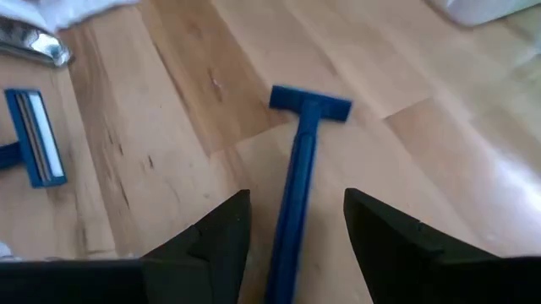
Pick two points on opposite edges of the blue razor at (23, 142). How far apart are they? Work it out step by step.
Physical size: about 4.0 cm
Opposite edges: (8, 90), (37, 188)
Size in pixels = sqrt((37 - 8)^2 + (188 - 90)^2) = 102 px
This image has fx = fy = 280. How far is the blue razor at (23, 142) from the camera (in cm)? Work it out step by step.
Distance from the camera = focal length * physical size / size in pixels = 280 * 4.0 / 102 = 11.0 cm
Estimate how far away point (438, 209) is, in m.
0.119
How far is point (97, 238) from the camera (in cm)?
10.2
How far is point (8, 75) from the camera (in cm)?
13.4
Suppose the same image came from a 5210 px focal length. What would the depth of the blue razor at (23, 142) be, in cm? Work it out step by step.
Distance from the camera = focal length * physical size / size in pixels = 5210 * 4.0 / 102 = 204.3 cm
